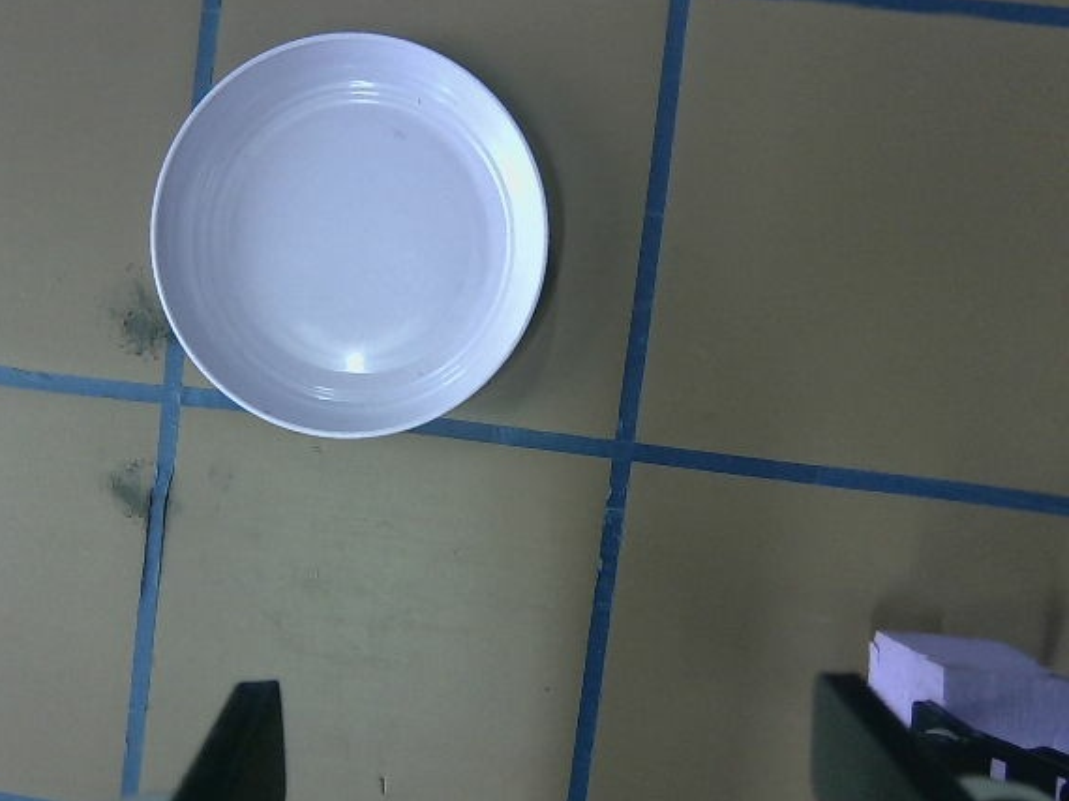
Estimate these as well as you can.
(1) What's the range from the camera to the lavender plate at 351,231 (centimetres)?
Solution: It's roughly 44.7 cm from the lens.
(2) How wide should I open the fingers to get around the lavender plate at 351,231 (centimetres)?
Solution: Roughly 19.8 cm.
